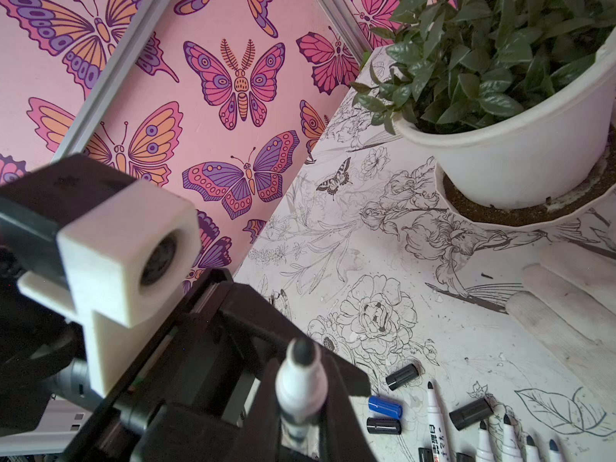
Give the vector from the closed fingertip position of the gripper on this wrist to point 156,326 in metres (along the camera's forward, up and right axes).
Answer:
(0.023, 0.008, -0.068)

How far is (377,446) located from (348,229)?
0.27 meters

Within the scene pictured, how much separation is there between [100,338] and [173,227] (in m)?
0.04

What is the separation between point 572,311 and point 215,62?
63.5cm

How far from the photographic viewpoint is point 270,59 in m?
0.57

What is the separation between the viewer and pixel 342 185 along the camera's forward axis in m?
0.49

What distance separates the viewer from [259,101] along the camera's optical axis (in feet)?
1.94

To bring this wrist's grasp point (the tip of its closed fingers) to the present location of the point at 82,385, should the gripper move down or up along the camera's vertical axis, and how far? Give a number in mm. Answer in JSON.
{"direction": "down", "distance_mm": 19}

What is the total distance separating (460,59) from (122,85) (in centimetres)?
54.9

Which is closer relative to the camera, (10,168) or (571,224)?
(571,224)

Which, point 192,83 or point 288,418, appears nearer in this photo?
point 288,418

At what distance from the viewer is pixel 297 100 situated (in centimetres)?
63.3

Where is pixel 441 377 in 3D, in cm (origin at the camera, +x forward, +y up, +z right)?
(27.5, -14.0, 13.6)

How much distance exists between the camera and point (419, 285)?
0.33 m

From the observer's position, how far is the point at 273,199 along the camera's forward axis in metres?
0.70

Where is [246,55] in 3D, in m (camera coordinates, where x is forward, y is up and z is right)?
(0.544, 0.350, -0.133)

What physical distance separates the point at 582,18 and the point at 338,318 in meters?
0.35

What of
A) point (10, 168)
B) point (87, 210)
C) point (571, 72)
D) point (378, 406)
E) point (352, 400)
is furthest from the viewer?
point (10, 168)

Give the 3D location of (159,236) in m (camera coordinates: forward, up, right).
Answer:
(0.074, -0.001, -0.043)

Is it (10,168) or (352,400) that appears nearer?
(352,400)

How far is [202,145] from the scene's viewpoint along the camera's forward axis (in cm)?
56.6

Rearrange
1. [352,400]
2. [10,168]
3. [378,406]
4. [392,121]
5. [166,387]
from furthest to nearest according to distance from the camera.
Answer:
1. [10,168]
2. [352,400]
3. [378,406]
4. [392,121]
5. [166,387]

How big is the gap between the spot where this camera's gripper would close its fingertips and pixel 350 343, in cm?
28.4

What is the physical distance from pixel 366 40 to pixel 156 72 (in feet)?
1.57

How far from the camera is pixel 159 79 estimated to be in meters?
0.49

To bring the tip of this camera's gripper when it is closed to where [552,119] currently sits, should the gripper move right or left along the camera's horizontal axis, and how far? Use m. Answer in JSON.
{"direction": "right", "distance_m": 0.170}

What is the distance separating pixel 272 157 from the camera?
0.66m
